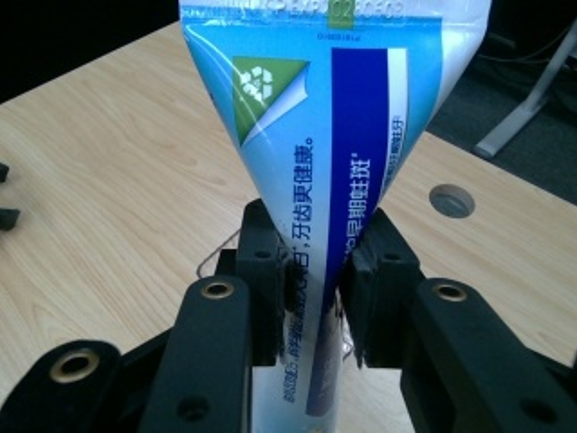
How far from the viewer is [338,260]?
3.47 inches

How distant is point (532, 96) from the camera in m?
1.461

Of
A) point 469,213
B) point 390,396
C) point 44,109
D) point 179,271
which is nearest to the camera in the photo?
point 390,396

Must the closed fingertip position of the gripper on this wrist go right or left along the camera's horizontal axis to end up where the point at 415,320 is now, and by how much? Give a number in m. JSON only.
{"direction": "right", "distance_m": 0.018}

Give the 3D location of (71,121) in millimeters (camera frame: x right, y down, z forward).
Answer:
(-290, -127, 513)

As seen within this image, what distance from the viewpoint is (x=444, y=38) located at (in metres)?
0.072

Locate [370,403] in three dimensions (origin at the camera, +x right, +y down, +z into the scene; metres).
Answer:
(0.065, 0.147, 0.309)

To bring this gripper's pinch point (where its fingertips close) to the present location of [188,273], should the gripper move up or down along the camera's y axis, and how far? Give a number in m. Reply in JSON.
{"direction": "down", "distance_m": 0.046}

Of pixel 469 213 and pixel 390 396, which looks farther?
pixel 469 213

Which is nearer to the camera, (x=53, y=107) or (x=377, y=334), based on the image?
(x=377, y=334)

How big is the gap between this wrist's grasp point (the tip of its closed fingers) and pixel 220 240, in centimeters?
29.8

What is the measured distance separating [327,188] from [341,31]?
2.9 cm

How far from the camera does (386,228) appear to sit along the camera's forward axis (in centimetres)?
9.0

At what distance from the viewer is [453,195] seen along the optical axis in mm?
447

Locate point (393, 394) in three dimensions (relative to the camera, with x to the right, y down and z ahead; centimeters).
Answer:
(8.4, 14.2, 31.3)

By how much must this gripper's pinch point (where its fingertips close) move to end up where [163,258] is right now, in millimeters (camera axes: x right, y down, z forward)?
(-131, 34, 273)

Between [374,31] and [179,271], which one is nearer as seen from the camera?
[374,31]

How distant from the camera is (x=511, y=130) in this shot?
142.6 centimetres

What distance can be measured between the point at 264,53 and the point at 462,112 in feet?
5.403

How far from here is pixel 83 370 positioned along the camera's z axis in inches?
2.29

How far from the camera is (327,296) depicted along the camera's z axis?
9.3 cm

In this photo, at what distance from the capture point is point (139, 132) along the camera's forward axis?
0.499 m

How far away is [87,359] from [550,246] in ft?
1.498

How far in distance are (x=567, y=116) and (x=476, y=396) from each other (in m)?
1.869

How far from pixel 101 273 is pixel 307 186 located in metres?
0.353

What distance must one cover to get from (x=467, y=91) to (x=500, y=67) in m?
0.252

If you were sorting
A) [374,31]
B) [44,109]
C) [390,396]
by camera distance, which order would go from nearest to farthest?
[374,31] < [390,396] < [44,109]
